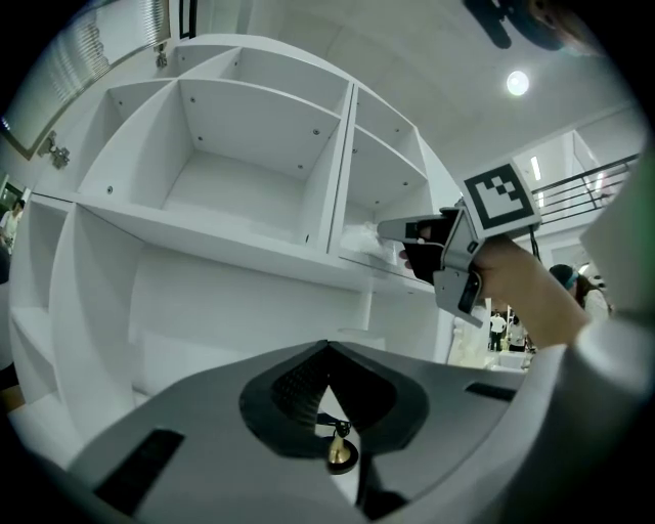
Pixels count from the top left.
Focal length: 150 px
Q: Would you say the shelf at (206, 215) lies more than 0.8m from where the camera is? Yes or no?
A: no
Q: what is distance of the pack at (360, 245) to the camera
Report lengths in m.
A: 0.233
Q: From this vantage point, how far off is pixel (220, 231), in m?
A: 0.154
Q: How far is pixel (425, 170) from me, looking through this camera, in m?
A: 0.388
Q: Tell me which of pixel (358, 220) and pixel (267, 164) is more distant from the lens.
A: pixel (358, 220)
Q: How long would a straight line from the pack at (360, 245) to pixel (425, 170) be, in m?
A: 0.389
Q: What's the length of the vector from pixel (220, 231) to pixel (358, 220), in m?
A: 0.482
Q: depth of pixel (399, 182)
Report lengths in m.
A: 0.419
